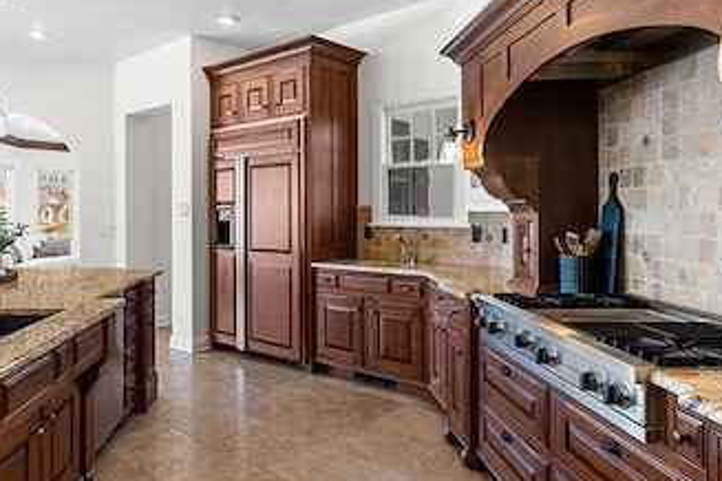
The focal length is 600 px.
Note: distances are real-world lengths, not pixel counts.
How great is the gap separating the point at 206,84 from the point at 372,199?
1.87 metres

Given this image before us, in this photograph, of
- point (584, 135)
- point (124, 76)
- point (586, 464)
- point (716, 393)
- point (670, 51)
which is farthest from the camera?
point (124, 76)

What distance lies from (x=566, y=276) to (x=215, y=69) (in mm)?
3558

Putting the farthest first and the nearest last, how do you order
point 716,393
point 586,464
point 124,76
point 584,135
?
point 124,76
point 584,135
point 586,464
point 716,393

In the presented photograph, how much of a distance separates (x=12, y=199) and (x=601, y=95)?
938 centimetres

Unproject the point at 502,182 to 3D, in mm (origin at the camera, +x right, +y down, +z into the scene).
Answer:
(699, -314, 3234)

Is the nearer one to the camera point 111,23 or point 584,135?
point 584,135

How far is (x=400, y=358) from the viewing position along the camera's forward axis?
4368 millimetres

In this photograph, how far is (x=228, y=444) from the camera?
3407mm

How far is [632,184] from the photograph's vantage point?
3017 mm

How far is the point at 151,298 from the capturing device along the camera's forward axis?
3910 mm

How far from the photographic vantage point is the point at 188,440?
3.44 m

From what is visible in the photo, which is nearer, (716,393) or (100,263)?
(716,393)

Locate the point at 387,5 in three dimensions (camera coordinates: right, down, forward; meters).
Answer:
(0.18, -1.85, 4.68)

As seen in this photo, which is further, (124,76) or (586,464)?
(124,76)

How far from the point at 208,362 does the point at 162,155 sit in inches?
103

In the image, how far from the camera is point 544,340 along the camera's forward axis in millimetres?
2403

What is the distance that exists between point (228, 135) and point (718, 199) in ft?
12.7

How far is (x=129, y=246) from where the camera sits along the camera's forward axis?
6.18m

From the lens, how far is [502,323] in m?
2.84

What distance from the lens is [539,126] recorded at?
3.20 m

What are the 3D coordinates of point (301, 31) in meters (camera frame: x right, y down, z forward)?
(-0.56, -1.89, 5.31)

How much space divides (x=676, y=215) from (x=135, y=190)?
5.12 meters
